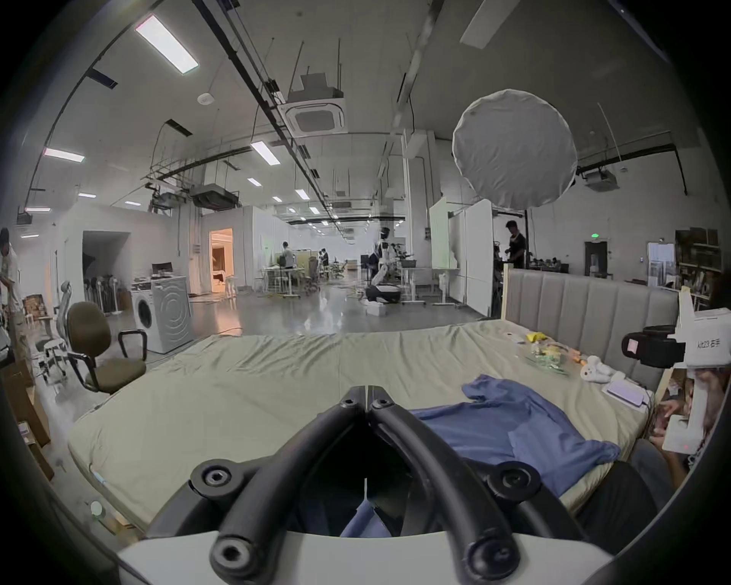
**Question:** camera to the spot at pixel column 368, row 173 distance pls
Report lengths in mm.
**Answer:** 7602

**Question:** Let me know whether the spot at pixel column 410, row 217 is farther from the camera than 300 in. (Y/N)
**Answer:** N.

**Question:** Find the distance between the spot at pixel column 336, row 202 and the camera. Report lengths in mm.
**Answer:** 7753

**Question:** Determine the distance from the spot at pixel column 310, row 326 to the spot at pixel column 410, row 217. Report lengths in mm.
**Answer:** 4417

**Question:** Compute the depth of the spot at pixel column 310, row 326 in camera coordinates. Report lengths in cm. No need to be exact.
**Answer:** 314

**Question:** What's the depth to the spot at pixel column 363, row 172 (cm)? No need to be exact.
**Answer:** 757

